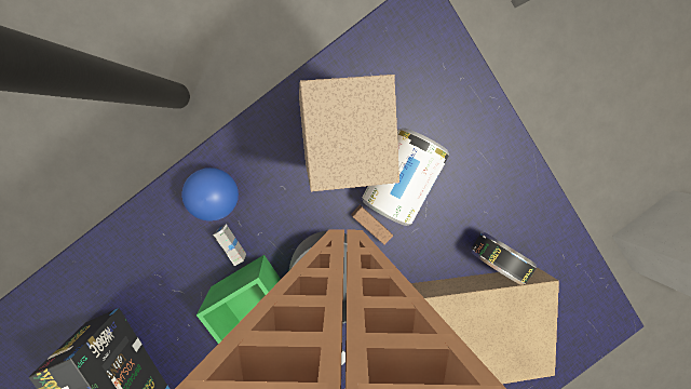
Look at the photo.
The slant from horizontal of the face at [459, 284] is 90 degrees.
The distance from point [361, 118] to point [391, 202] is 6in.
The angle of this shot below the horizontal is 77 degrees.
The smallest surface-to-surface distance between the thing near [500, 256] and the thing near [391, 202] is 4in.
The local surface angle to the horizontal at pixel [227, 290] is 89 degrees.
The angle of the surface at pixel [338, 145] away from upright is 90 degrees.
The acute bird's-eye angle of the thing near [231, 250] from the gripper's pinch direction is 60 degrees.
